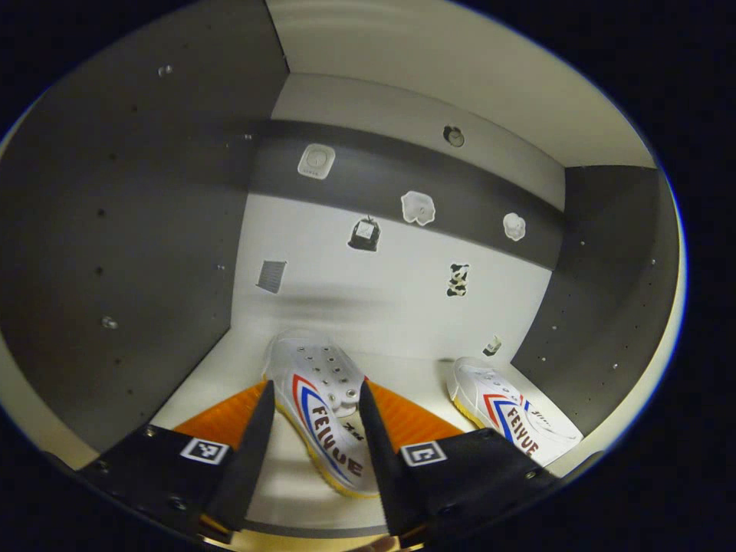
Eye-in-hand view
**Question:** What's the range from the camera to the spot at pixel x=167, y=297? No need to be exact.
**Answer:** 5 in

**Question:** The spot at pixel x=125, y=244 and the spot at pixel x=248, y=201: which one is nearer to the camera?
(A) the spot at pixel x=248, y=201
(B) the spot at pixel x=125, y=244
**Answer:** B

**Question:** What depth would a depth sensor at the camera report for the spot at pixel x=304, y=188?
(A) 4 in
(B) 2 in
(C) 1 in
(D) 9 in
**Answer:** D

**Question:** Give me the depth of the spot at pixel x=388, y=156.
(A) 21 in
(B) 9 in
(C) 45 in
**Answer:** B

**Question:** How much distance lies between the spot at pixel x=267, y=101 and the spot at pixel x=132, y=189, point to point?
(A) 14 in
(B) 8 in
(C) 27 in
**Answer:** B

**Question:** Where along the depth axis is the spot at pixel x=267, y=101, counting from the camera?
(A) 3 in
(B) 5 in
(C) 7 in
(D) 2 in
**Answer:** C

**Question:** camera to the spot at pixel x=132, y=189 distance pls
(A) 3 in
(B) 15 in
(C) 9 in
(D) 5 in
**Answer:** A

